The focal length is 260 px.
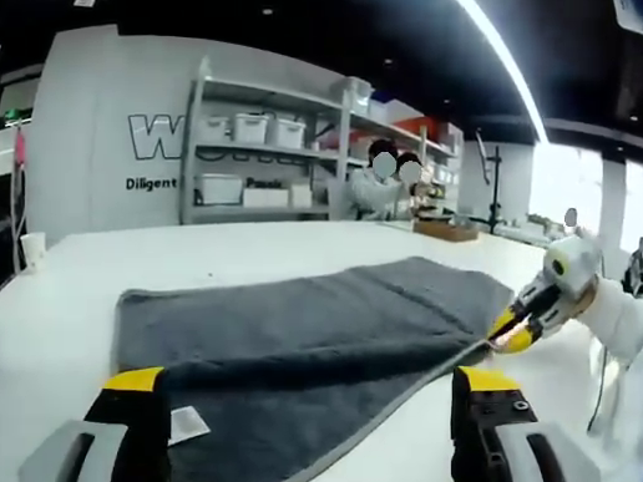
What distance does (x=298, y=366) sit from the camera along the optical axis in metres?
0.212

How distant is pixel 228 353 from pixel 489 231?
2420mm

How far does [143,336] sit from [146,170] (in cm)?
251.7

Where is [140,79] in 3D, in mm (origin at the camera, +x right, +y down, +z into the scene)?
(-1757, -1652, 1785)

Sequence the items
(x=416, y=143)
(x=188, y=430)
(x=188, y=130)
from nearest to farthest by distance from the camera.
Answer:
1. (x=188, y=430)
2. (x=188, y=130)
3. (x=416, y=143)

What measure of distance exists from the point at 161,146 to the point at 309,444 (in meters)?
2.749

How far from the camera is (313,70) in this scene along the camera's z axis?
2.976m

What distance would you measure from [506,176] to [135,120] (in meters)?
7.030

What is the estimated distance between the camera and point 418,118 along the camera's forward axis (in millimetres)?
4562

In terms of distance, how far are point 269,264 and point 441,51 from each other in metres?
3.471

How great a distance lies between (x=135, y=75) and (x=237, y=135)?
1391 millimetres

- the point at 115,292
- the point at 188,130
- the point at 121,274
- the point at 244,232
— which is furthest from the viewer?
the point at 188,130

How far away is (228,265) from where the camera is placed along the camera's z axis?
1.738ft

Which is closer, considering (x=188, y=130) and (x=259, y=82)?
(x=188, y=130)

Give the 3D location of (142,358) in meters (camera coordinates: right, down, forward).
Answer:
(-0.177, 0.115, 0.199)

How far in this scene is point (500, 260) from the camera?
83.7 cm

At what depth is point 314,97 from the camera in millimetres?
2371

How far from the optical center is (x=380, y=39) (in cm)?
233.4

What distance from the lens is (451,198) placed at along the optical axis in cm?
488.8

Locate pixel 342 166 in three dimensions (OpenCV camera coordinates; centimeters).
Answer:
(21.7, -77.7, 266.7)

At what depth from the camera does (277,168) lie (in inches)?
116.84

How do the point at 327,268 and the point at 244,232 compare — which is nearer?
the point at 327,268

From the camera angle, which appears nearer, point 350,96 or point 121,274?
point 121,274
